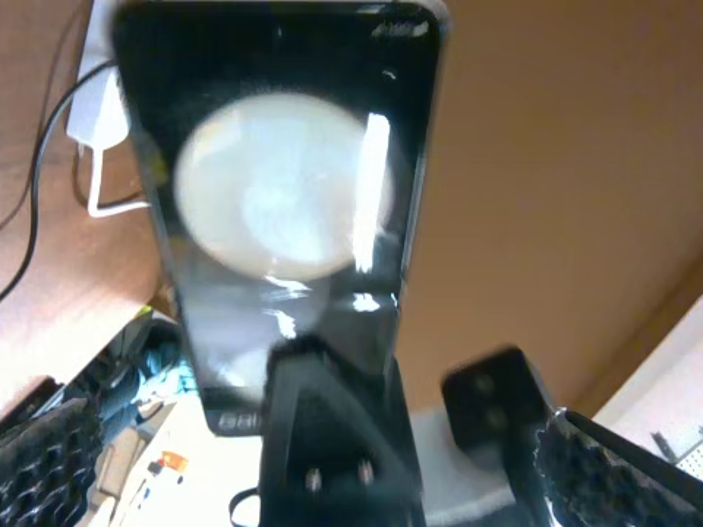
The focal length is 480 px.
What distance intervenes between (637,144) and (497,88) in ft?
0.712

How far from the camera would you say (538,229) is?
2.477 feet

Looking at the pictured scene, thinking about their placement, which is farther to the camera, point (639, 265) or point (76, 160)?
point (639, 265)

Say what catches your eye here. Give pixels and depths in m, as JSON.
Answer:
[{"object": "socket", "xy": [95, 101], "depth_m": 0.353}]

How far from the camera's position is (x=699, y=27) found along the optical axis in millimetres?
633

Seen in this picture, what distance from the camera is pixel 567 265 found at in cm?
77.2

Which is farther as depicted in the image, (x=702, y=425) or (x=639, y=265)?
(x=702, y=425)

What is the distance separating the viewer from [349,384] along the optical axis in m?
0.168

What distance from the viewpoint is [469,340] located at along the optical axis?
2.746 feet

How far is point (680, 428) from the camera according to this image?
7.898ft

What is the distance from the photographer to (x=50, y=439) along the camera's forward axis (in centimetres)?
7.6

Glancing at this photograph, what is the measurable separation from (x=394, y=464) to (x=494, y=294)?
2.159 ft

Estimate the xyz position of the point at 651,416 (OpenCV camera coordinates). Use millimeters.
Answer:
(1614, 826, 2616)

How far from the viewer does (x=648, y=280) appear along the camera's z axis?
2.519 ft

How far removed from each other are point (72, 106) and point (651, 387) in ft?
10.240

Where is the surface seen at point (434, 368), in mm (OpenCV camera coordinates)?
(148, 189, 865)

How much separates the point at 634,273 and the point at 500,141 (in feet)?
1.000

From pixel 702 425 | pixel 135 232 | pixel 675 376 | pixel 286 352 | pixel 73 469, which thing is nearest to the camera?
pixel 73 469
